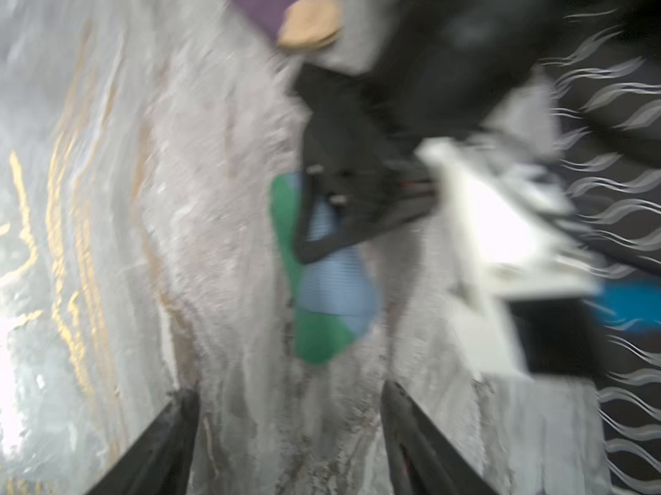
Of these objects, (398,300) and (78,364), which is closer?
(78,364)

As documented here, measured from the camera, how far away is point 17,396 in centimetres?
11.9

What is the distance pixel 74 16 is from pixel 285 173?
14.8cm

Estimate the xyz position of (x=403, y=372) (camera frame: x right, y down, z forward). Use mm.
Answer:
(63, 106, 275)

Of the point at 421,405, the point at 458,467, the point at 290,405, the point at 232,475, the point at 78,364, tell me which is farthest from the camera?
the point at 421,405

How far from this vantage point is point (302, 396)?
21.2 centimetres

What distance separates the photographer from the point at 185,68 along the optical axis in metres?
0.17

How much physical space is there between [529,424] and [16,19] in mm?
586

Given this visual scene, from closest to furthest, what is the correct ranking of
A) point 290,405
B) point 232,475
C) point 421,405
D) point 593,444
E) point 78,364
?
1. point 78,364
2. point 232,475
3. point 290,405
4. point 421,405
5. point 593,444

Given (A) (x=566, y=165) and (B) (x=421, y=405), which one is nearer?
(B) (x=421, y=405)

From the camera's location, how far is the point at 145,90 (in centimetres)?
15.8

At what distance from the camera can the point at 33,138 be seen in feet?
0.41

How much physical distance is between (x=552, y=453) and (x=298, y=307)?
1.488ft

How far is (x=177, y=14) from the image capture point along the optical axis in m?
0.17

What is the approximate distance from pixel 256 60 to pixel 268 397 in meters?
0.23

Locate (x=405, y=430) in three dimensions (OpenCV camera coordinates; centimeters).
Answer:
(2.0, 4.7, 8.3)

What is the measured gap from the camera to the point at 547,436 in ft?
1.40

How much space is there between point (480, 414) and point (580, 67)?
530mm

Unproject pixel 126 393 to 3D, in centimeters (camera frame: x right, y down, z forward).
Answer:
(-11.3, 7.6, 14.6)

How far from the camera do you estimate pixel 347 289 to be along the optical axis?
0.563ft

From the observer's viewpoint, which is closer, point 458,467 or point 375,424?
point 458,467

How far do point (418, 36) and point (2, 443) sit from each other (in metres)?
0.24

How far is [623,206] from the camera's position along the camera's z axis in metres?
0.51
